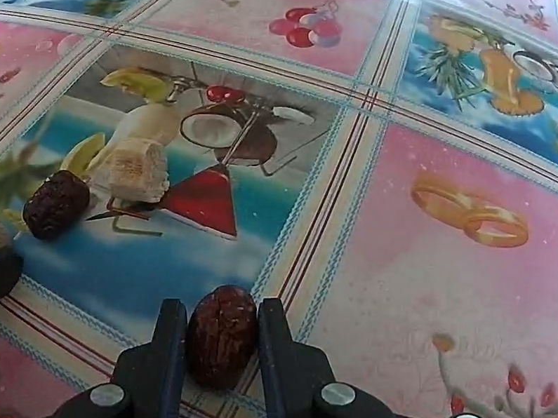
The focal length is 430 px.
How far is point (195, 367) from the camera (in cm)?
11.3
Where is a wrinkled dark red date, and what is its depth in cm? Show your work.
Location: (223, 334)
Edges: (214, 391), (229, 284)
Span in pixels = sqrt((229 - 214)^2 + (391 - 284)^2) = 108 px
Actual span: about 3.1 cm
Depth = focal length * actual span / span in pixels = 430 * 3.1 / 108 = 12.3 cm
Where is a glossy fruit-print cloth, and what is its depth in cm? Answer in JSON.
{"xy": [472, 184], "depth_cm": 15.5}
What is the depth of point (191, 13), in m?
0.233
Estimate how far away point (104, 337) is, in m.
0.124
